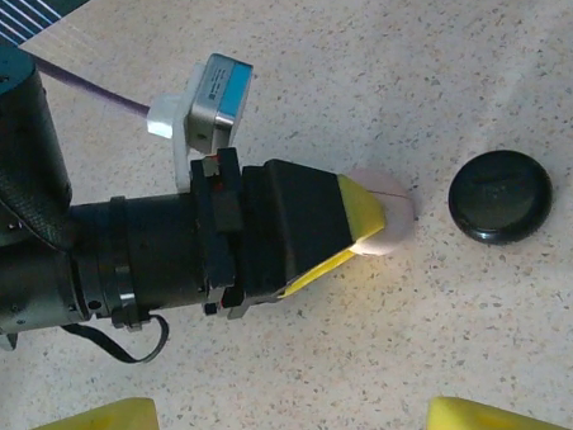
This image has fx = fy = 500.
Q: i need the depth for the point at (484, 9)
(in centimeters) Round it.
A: 31 centimeters
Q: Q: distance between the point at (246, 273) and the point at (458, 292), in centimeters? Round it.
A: 12 centimeters
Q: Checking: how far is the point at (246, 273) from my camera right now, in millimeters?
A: 208 millimeters
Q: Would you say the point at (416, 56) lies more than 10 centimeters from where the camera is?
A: yes
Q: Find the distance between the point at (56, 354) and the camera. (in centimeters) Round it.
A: 41 centimeters
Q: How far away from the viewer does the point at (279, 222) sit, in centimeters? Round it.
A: 22 centimeters
